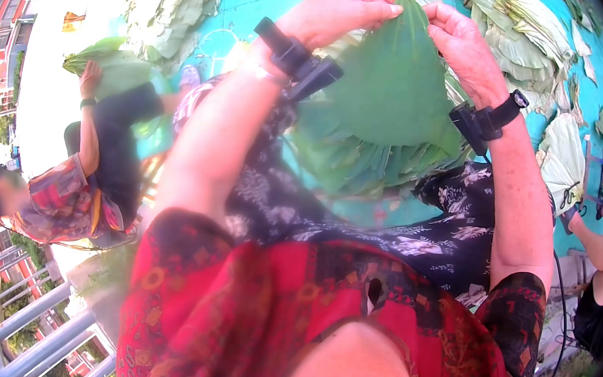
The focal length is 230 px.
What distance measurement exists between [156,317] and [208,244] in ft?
0.285

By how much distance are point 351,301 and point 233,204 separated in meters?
0.232

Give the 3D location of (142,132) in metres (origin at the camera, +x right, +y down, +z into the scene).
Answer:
(-0.774, -0.277, 0.912)

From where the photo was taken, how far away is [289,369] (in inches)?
5.08

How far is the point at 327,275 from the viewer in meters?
0.216

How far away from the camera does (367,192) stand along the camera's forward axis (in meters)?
0.680

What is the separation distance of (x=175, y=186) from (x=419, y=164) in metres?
0.593

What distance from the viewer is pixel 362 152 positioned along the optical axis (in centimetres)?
63.4

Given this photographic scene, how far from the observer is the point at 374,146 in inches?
24.00

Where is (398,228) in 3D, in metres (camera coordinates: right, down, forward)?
(0.174, 0.071, 0.383)

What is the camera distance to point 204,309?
0.124m

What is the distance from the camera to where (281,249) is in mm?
257

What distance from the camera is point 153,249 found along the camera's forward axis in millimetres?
176

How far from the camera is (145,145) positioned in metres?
0.957

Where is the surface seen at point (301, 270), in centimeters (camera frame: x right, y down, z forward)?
(0.0, 8.3, 22.4)
